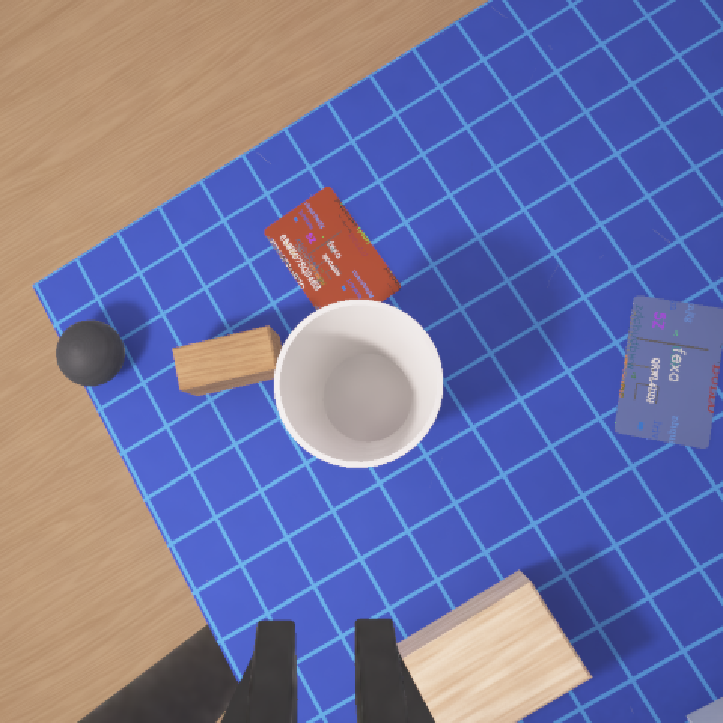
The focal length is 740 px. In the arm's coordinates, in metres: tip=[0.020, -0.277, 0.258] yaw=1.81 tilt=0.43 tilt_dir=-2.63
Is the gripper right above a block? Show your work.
Block: pixel (493, 657)
Spot straight below the gripper: (386, 527)
Gap right in the image ≈ 0.055 m
Gap up in the image ≈ -0.064 m
Image right, in the arm's axes = (cos(yaw), sin(yaw)) = (cos(1.81), sin(1.81)) = (-0.237, 0.972)
Image up, in the arm's axes = (-sin(yaw), cos(yaw)) = (-0.972, -0.237)
Move = gap right × image right + gap up × image up = 0.055 × (-0.237, 0.972) + (-0.064) × (-0.972, -0.237) = (0.049, 0.069) m
Goal = tip + move = (0.020, -0.277) + (0.049, 0.069) = (0.069, -0.208) m
Length of the move = √(0.049² + 0.069²) = 0.085 m
Lined up (within 0.02 m)? 0.085 ≥ 0.02, so no
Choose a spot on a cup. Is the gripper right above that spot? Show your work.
Cup: pixel (359, 383)
Spot straight below the gripper: (386, 527)
Gap right in the image ≈ -0.015 m
Gap up in the image ≈ 0.090 m
Image right, in the arm's axes = (cos(yaw), sin(yaw)) = (cos(1.81), sin(1.81)) = (-0.237, 0.972)
Image up, in the arm's axes = (-sin(yaw), cos(yaw)) = (-0.972, -0.237)
Move = gap right × image right + gap up × image up = -0.015 × (-0.237, 0.972) + 0.090 × (-0.972, -0.237) = (-0.084, -0.036) m
Goal = tip + move = (0.020, -0.277) + (-0.084, -0.036) = (-0.064, -0.313) m
Length of the move = √((-0.084)² + (-0.036)²) = 0.091 m
Lined up (within 0.02 m)? 0.091 ≥ 0.02, so no
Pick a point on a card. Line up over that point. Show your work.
Card: pixel (330, 253)
Spot straight below the gripper: (386, 527)
Gap right in the image ≈ -0.031 m
Gap up in the image ≈ 0.176 m
Image right, in the arm's axes = (cos(yaw), sin(yaw)) = (cos(1.81), sin(1.81)) = (-0.237, 0.972)
Image up, in the arm's axes = (-sin(yaw), cos(yaw)) = (-0.972, -0.237)
Move = gap right × image right + gap up × image up = -0.031 × (-0.237, 0.972) + 0.176 × (-0.972, -0.237) = (-0.164, -0.072) m
Goal = tip + move = (0.020, -0.277) + (-0.164, -0.072) = (-0.144, -0.349) m
Length of the move = √((-0.164)² + (-0.072)²) = 0.179 m
Lined up before the move (within 0.02 m)? 0.179 ≥ 0.02, so no
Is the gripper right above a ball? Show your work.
Ball: pixel (91, 353)
Spot straight below the gripper: (386, 527)
Gap right in the image ≈ -0.177 m
Gap up in the image ≈ 0.110 m
Image right, in the arm's axes = (cos(yaw), sin(yaw)) = (cos(1.81), sin(1.81)) = (-0.237, 0.972)
Image up, in the arm's axes = (-sin(yaw), cos(yaw)) = (-0.972, -0.237)
Move = gap right × image right + gap up × image up = -0.177 × (-0.237, 0.972) + 0.110 × (-0.972, -0.237) = (-0.065, -0.198) m
Goal = tip + move = (0.020, -0.277) + (-0.065, -0.198) = (-0.045, -0.475) m
Length of the move = √((-0.065)² + (-0.198)²) = 0.208 m
Lined up (within 0.02 m)? 0.208 ≥ 0.02, so no
